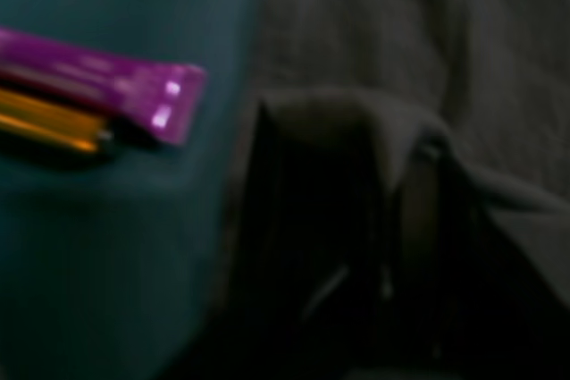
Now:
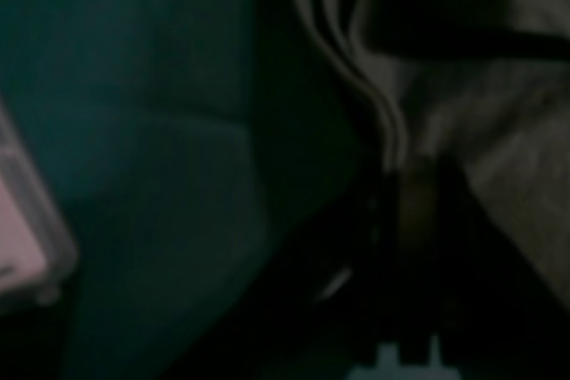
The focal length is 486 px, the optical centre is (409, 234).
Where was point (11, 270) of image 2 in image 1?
out of view
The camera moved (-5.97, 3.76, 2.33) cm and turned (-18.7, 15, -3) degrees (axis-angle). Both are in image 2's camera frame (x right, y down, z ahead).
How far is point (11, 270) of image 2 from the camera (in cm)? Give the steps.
Match in image 1: out of view, so can't triangulate
Depth by eye ≈ 8.2 cm
